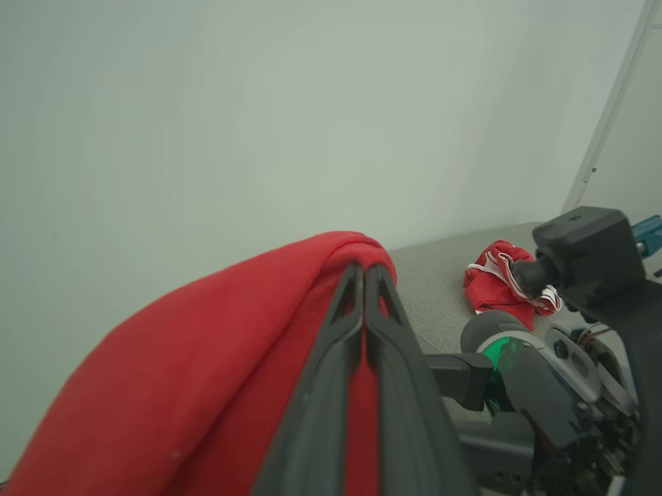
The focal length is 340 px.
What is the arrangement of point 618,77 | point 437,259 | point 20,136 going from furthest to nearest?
1. point 618,77
2. point 437,259
3. point 20,136

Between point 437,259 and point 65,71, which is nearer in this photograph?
point 65,71

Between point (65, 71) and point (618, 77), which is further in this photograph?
point (618, 77)

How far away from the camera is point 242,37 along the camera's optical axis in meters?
0.45

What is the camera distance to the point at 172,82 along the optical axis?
1.411 feet

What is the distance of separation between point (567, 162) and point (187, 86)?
4.634 feet

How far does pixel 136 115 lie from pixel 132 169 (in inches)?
2.65

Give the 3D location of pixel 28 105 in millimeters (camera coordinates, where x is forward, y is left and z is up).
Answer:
(363, 314, 149)

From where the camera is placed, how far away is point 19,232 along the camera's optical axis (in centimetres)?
40.3

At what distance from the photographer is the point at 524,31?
0.76 m

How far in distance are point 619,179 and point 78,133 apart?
145.7 centimetres

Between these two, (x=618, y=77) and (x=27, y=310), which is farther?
(x=618, y=77)

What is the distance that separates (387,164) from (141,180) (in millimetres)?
455

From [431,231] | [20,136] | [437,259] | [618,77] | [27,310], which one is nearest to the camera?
[20,136]

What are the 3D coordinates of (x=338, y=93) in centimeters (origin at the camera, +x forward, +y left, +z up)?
(57.0, -1.4, 26.1)

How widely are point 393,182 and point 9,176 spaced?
0.61 m

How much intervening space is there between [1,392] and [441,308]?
2.114 ft

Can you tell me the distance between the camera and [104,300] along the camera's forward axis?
19.34 inches

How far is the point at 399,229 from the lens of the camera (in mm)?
829

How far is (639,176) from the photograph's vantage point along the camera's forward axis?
99.9cm

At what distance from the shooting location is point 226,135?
0.49 m

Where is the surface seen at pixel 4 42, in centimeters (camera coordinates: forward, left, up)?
(33.3, 31.5, 19.9)

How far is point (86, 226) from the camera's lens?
1.448 ft
